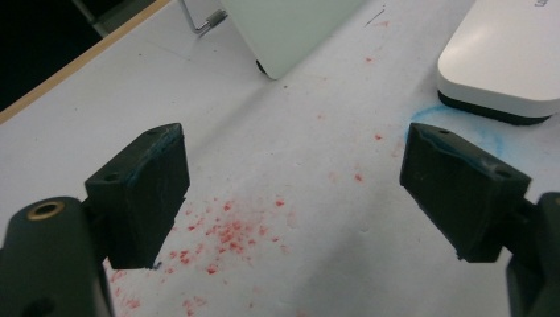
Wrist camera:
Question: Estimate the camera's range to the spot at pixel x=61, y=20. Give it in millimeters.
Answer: 1320mm

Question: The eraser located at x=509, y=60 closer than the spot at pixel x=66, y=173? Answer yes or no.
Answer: Yes

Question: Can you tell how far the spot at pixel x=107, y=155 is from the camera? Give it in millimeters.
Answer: 235mm

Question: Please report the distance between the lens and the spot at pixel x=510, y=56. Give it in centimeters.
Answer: 14.6cm

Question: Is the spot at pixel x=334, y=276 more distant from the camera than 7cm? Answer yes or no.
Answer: Yes

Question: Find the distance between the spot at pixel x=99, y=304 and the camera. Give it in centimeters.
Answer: 4.5cm

